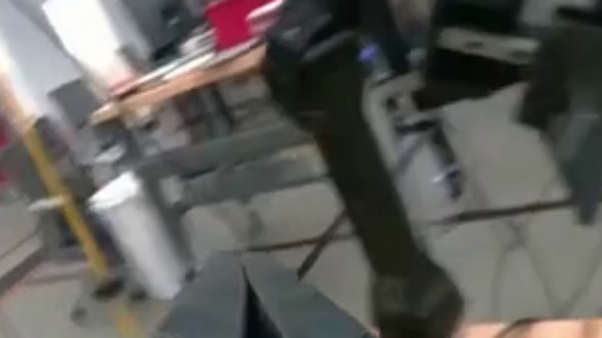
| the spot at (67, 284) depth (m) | 3.97 |
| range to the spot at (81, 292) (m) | 3.77 |
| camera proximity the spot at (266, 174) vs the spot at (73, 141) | spot at (266, 174) |
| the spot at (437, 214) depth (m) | 2.90 |
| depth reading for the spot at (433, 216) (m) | 2.89 |
